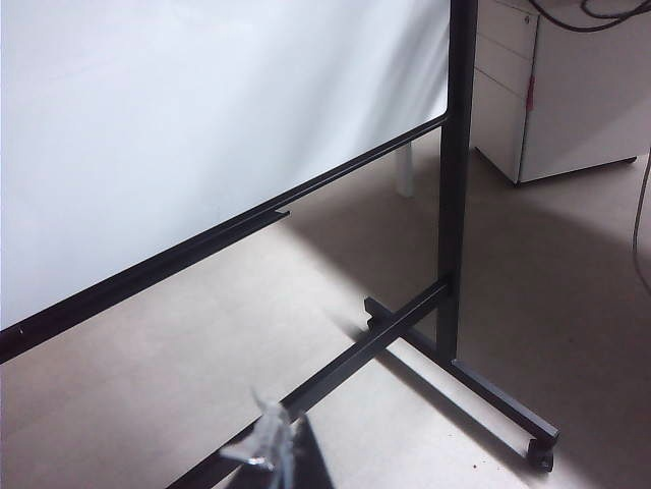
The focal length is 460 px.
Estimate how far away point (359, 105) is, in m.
0.574
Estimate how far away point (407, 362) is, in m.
1.177
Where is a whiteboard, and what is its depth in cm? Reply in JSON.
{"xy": [159, 117], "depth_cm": 42.3}
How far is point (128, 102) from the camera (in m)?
0.401
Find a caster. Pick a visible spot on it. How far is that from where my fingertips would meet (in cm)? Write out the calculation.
Where the fingertips would meet: at (289, 431), depth ≈ 9.5 cm
Caster: at (539, 453), depth ≈ 90.0 cm
Ahead = object depth - fingertip depth = 90.0 - 9.5 = 80.5 cm
Right of the fingertips ≈ 40.7 cm
Down from the fingertips ≈ 36.5 cm
Total distance = √(ahead² + right² + down²) = √(80.5² + 40.7² + 36.5²) = 97.3 cm
